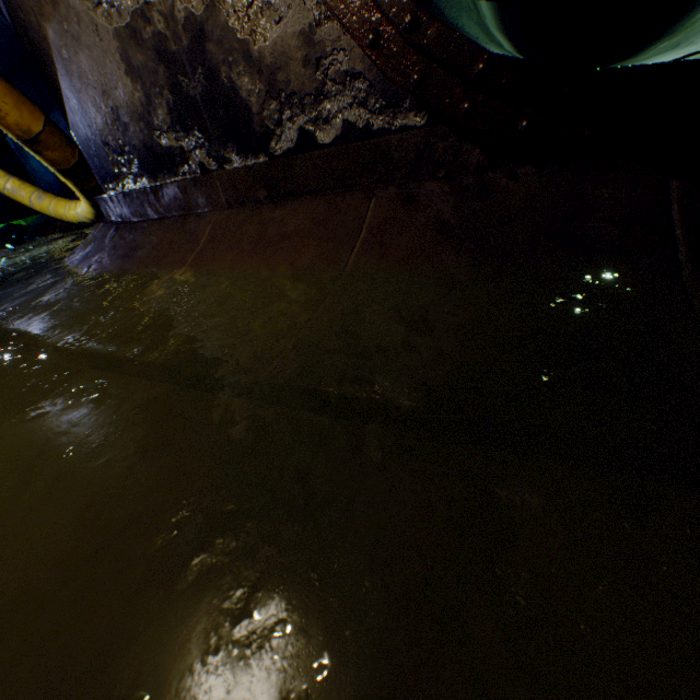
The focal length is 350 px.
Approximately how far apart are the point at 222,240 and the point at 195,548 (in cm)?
197

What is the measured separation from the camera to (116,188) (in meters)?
3.36

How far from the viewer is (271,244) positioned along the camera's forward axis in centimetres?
211

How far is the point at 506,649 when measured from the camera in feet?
2.00

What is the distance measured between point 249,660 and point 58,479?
985mm

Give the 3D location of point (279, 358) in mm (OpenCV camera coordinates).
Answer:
(-267, 31, 1326)

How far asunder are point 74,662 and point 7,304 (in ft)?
11.1

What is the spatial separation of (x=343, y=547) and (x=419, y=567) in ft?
0.58

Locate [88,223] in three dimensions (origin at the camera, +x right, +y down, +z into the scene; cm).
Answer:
(-454, -219, 606)

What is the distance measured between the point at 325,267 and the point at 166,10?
74.5 inches

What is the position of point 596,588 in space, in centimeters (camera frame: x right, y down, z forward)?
(46, 45, 65)

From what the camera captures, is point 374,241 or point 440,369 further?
point 374,241

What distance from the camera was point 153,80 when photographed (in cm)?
239

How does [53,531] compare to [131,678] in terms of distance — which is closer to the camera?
[131,678]

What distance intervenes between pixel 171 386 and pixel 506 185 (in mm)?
1780

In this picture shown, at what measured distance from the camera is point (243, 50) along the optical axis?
2.03 m

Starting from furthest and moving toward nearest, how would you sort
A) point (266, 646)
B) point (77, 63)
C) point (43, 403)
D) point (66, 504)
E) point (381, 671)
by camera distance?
point (77, 63) → point (43, 403) → point (66, 504) → point (266, 646) → point (381, 671)

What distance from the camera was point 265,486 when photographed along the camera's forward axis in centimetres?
101

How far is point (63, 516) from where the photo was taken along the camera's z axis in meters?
1.06

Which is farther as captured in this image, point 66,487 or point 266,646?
point 66,487

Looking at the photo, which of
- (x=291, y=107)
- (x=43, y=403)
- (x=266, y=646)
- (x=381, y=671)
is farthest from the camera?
(x=291, y=107)

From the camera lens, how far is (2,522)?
1.09 m

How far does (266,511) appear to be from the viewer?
936 millimetres
